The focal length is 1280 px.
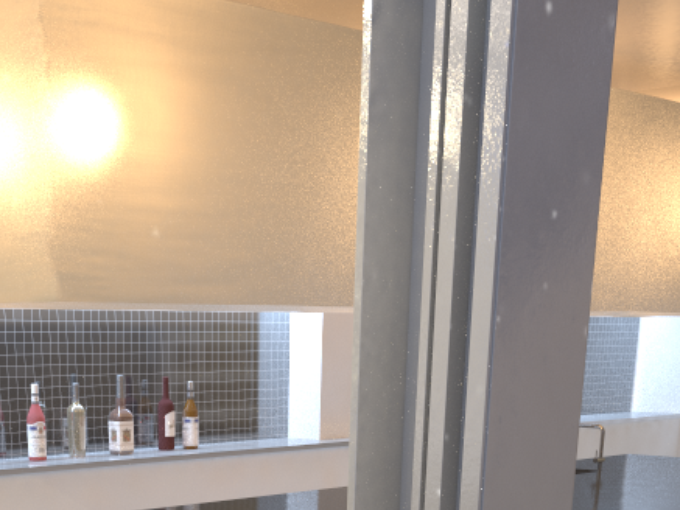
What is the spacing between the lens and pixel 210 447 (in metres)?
3.53

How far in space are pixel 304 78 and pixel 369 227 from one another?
1031 mm

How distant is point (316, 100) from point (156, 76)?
333 millimetres

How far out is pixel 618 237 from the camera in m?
2.99

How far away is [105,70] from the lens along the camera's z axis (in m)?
1.99

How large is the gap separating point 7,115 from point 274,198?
18.0 inches

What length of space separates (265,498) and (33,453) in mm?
645

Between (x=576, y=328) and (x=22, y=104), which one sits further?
(x=22, y=104)

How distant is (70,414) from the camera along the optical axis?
3.20m

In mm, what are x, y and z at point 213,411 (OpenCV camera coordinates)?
(-340, 398, 3670)

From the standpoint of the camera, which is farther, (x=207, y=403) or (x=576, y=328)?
(x=207, y=403)

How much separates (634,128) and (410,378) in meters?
1.80

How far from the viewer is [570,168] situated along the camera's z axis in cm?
126

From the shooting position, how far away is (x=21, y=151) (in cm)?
196

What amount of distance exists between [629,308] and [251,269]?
1144mm

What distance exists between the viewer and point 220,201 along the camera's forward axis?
2141mm

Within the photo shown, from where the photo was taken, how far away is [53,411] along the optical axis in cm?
327

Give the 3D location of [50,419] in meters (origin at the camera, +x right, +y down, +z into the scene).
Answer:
(-0.71, 0.37, 3.26)

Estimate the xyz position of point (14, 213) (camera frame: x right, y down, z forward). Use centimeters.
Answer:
(-46, -6, 195)

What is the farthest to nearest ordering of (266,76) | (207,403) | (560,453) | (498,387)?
(207,403) → (266,76) → (560,453) → (498,387)

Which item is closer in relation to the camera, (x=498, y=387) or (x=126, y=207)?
(x=498, y=387)

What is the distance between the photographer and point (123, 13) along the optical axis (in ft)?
6.62

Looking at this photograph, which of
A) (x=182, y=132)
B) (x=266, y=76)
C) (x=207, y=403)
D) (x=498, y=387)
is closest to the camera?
(x=498, y=387)
